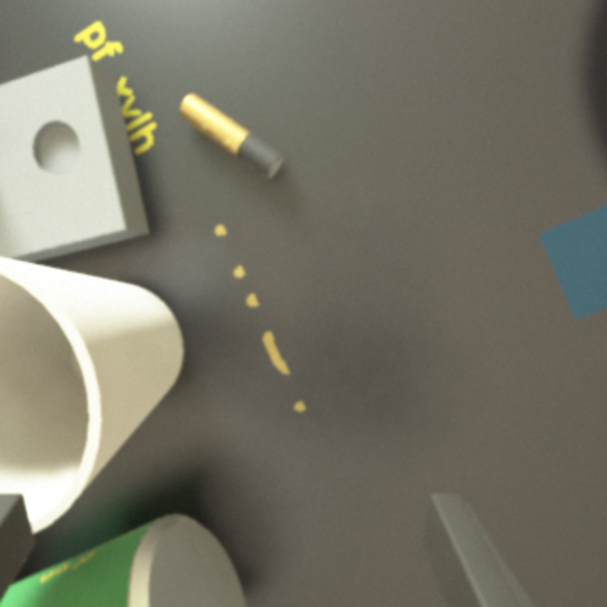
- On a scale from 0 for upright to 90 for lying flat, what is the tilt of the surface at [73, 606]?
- 36°
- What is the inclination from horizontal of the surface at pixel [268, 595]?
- 0°
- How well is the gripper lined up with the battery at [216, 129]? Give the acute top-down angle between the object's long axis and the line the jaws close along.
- 35°
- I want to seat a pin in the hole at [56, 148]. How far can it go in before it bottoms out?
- 0.4 centimeters
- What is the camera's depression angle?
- 82°
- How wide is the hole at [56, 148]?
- 2.1 centimeters
